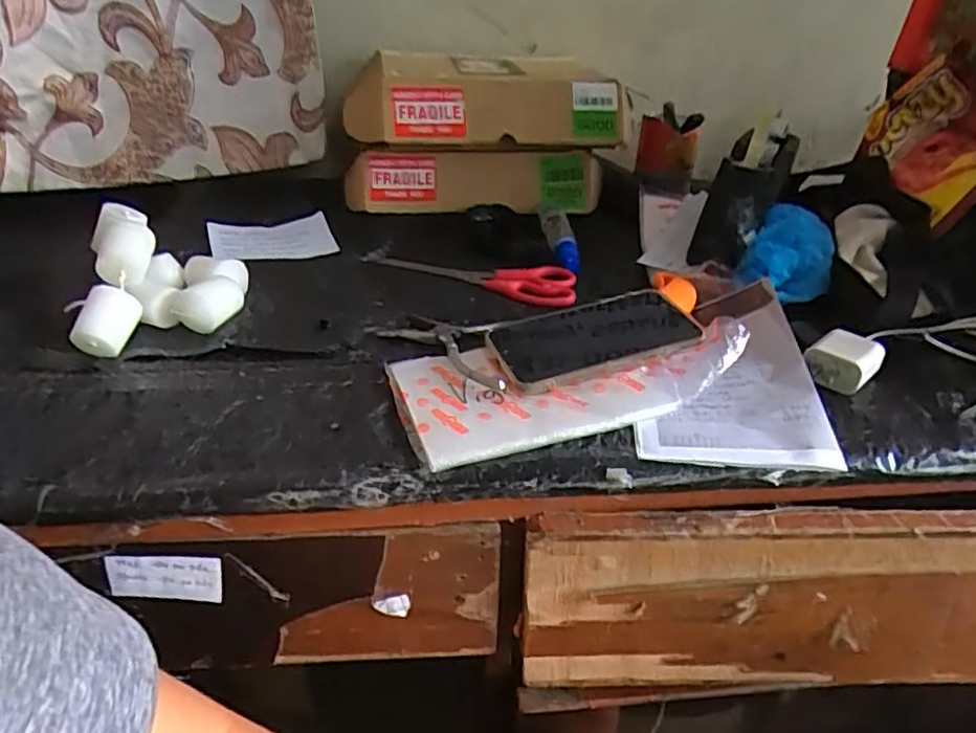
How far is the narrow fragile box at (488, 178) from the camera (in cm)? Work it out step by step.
Edges: (344, 181), (601, 181)
Real size across the view ≈ 30.8 cm
Size in pixels = 601 − 344 = 257 px
Focal length ≈ 640 px
Distance = focal length × real size / size in pixels = 640 × 30.8 / 257 = 76.7 cm
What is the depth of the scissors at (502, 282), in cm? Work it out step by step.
Edges: (365, 261), (574, 274)
Real size across the view ≈ 20.3 cm
Size in pixels = √((574 − 365)² + (274 − 261)²) = 209 px
Distance = focal length × real size / size in pixels = 640 × 20.3 / 209 = 62.2 cm
